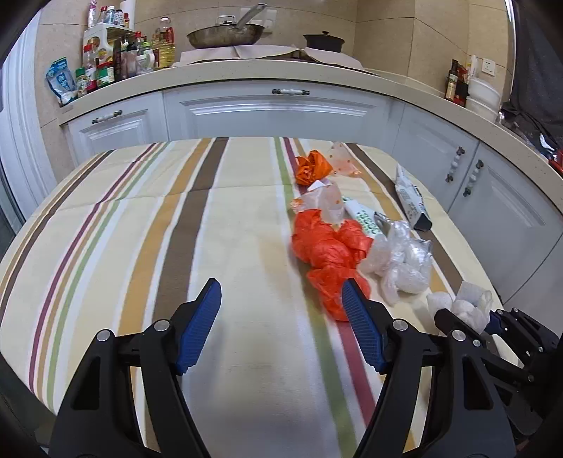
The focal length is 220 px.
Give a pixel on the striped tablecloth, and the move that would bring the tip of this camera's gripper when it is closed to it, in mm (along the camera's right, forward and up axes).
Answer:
(141,229), offset (-161, 80, 33)

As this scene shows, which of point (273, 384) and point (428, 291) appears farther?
point (428, 291)

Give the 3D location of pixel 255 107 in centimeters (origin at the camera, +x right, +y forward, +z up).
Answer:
(-8.3, 58.9, 36.8)

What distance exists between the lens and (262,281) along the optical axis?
177 millimetres

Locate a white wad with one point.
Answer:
(465, 303)

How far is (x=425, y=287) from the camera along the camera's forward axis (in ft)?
0.508

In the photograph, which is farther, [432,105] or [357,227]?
[432,105]

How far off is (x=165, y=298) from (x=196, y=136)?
0.596 metres

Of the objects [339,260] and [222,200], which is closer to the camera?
[339,260]

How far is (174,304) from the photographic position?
15.2cm

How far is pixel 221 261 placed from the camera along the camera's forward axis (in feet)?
0.620

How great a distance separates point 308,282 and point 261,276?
40 mm

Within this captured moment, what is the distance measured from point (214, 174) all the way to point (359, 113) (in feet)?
2.046

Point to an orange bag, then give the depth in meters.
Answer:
(327, 250), 0.156 meters

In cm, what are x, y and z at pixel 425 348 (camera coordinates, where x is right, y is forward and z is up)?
(5.6, 6.1, -4.7)

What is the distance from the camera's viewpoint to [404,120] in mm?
634

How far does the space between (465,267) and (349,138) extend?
26.19 inches

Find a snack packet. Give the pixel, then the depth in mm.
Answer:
(410,197), 255 mm

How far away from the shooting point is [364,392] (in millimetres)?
109

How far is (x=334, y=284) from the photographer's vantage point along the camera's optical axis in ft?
0.483

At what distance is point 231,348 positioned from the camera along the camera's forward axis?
132mm
